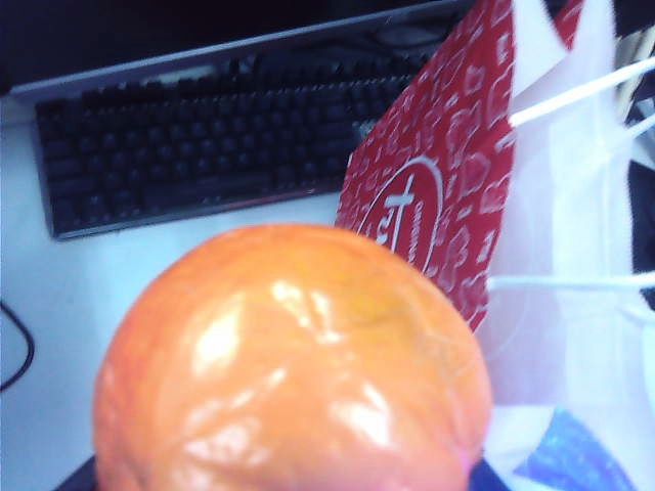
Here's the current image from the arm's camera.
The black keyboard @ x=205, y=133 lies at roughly 447 mm from the camera.
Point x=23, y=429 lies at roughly 348 mm from the camera.
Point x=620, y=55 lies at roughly 487 mm from the camera.
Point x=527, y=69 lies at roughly 205 mm from the camera.
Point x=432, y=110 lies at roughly 279 mm from the camera.
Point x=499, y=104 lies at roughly 202 mm from the camera.
